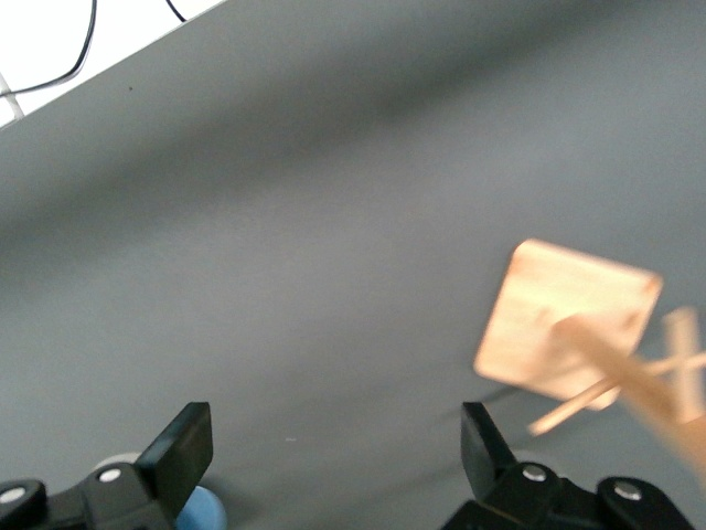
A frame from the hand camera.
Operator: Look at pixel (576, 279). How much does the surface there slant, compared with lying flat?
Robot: 2°
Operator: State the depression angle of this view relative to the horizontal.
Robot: 80°
